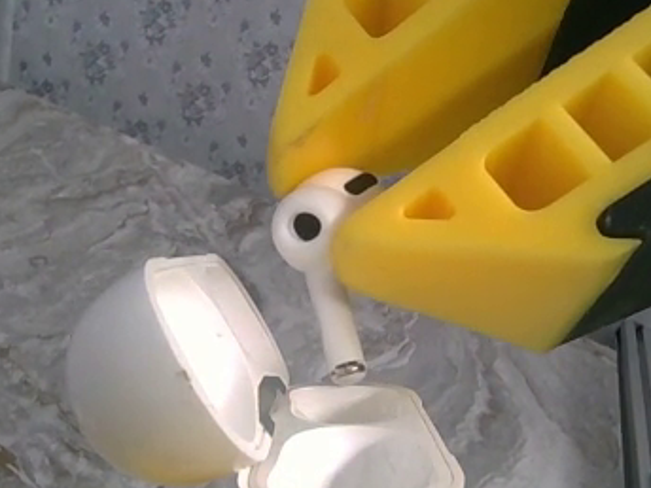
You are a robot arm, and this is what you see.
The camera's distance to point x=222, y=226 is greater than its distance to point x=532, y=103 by 55.6 cm.
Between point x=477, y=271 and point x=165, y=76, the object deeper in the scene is point x=165, y=76.
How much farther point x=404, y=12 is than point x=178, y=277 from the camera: 2.2 cm.
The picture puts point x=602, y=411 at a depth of 58.2 cm.
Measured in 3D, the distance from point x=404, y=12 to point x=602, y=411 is 54.5 cm.
